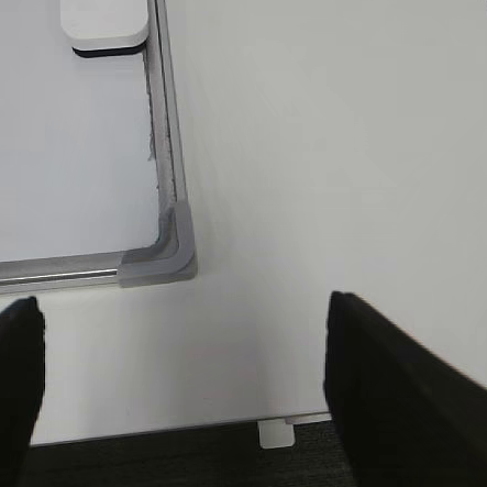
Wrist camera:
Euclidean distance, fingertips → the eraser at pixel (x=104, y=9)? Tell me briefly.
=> The fingertips are 0.317 m from the eraser at pixel (x=104, y=9).
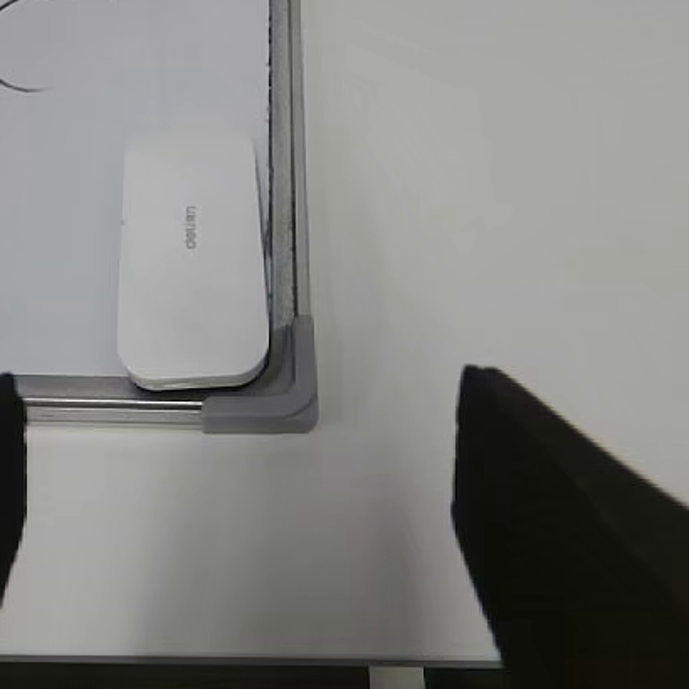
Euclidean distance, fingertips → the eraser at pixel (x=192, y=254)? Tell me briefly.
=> The fingertips are 0.246 m from the eraser at pixel (x=192, y=254).
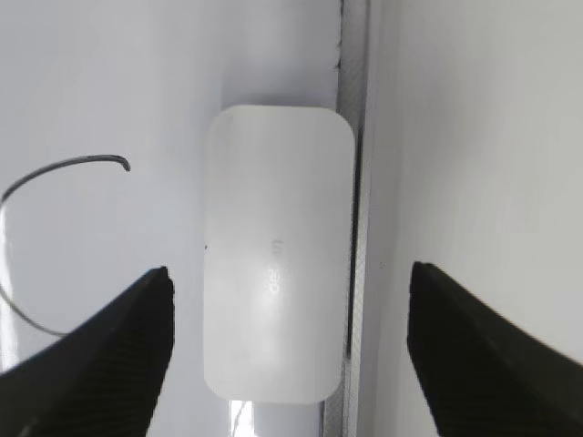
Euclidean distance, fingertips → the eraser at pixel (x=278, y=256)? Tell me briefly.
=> The fingertips are 0.085 m from the eraser at pixel (x=278, y=256).
